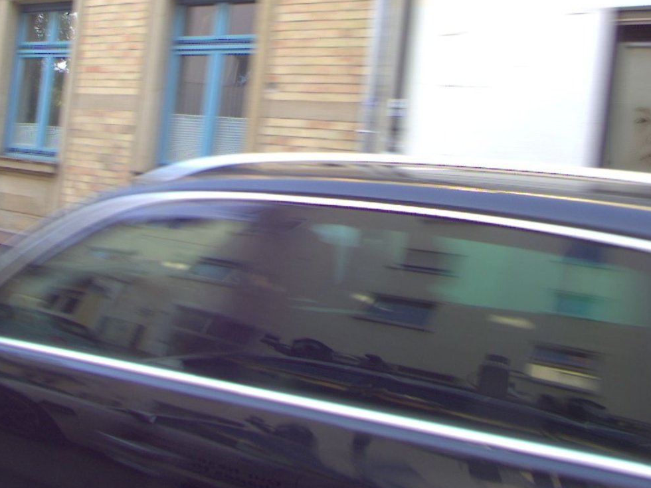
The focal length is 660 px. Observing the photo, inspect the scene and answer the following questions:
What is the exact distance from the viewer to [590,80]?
4831 mm

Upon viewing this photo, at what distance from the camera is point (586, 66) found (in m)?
4.85

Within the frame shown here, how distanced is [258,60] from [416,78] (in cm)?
144

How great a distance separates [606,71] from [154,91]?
394 centimetres

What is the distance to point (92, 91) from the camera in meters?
6.60

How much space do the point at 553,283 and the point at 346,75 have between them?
4.36 m

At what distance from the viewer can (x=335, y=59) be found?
552cm

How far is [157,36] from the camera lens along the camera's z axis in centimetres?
628

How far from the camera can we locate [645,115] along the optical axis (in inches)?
373

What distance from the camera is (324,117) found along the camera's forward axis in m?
5.56

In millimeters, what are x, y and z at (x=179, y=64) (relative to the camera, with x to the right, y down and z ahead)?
(-1505, -1780, 6531)

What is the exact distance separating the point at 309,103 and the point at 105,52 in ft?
8.04

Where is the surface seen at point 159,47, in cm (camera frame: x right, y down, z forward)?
(-165, -188, 629)

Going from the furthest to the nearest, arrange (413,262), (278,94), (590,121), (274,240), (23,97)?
1. (23,97)
2. (278,94)
3. (590,121)
4. (274,240)
5. (413,262)

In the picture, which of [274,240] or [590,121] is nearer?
[274,240]

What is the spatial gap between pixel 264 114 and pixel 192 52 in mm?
1237

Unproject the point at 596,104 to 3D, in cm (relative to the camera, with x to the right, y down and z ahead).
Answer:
(185, -94, 481)

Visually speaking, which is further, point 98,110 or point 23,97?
point 23,97

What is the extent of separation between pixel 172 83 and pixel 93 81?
2.97ft

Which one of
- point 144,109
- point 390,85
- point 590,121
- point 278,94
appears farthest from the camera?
point 144,109

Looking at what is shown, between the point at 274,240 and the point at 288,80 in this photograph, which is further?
the point at 288,80

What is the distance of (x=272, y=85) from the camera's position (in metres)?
5.75

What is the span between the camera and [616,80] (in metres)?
4.90
